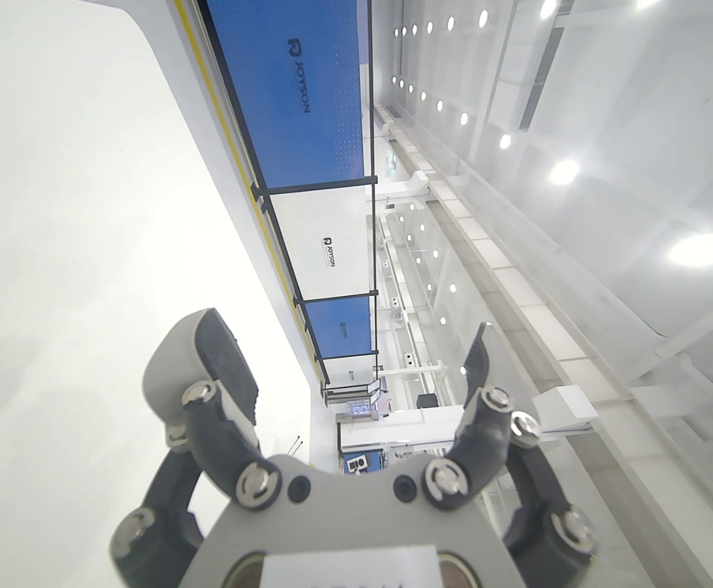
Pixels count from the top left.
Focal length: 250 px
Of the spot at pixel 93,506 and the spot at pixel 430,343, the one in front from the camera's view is the spot at pixel 93,506.
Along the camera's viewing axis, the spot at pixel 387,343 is 497 centimetres out.
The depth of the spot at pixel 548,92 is 294 centimetres.
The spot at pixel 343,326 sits 259 centimetres from the camera.
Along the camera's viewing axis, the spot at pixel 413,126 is 618 centimetres out.
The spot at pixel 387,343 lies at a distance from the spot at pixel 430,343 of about 96 centimetres.
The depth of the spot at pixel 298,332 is 264 centimetres.
